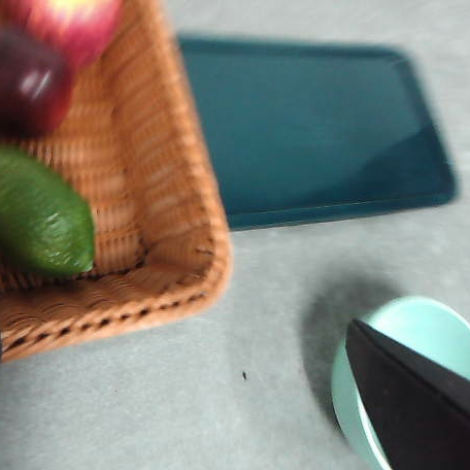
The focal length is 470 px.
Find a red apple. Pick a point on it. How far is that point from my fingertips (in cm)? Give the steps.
Where the fingertips would meet: at (179, 335), depth ≈ 12.3 cm
Red apple: at (70, 11), depth ≈ 26.5 cm
Forward = object depth - fingertip depth = 26.5 - 12.3 = 14.2 cm
Right of the fingertips ≈ -6.0 cm
Down from the fingertips ≈ -14.9 cm
Total distance = √(forward² + right² + down²) = √(14.2² + (-6.0)² + (-14.9)²) = 21.4 cm
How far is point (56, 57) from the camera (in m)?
0.256
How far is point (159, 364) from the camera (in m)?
0.296
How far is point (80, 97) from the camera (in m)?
0.319
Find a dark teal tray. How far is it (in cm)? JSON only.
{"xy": [320, 132], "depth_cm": 39.3}
